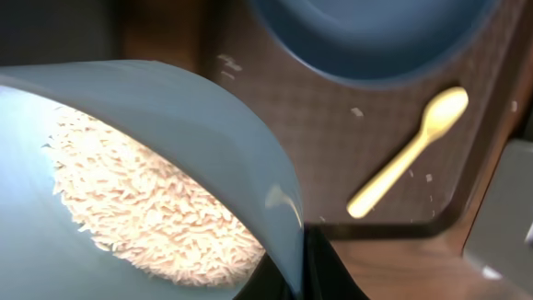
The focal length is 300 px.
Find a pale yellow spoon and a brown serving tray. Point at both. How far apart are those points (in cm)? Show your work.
Pale yellow spoon: at (446, 106), depth ≈ 28.1 cm
Brown serving tray: at (341, 144), depth ≈ 27.7 cm
Offset across the image ≈ 10.7 cm
Depth offset = 28.1 − 27.7 = 0.4 cm
Distance = √(offset across the image² + depth offset²) = √(10.7² + 0.4²) = 10.7 cm
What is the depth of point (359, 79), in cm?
20.7
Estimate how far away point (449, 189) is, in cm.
33.3
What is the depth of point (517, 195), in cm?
32.1
